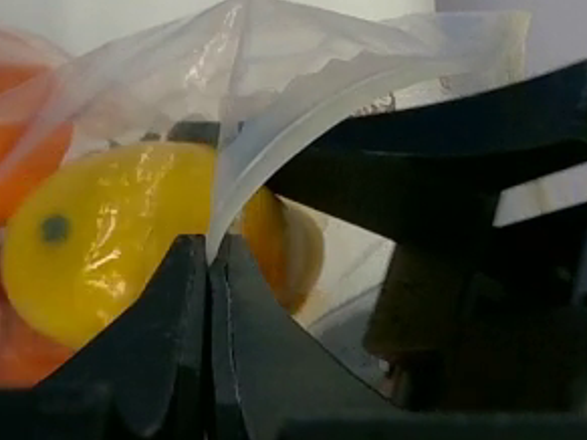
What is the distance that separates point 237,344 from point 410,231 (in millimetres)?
147

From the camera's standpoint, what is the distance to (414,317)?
0.726ft

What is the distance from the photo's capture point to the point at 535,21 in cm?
68.5

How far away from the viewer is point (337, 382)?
0.276 feet

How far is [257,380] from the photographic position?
0.082 meters

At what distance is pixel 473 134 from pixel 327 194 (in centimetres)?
5.3

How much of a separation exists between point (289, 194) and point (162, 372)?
15.6 centimetres

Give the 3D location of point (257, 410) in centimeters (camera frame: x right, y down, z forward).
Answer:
(-0.3, 1.7, 7.3)

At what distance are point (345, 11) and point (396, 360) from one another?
389mm

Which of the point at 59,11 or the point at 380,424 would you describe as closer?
the point at 380,424

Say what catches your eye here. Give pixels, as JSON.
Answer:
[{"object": "bag", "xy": [136, 83]}]

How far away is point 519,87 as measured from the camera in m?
0.186

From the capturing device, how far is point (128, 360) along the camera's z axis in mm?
88

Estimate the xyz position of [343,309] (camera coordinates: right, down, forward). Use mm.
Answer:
(33, 60, 551)

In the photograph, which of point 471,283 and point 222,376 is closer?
point 222,376

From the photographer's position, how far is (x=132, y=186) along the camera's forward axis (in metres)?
0.193

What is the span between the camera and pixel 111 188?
192 millimetres
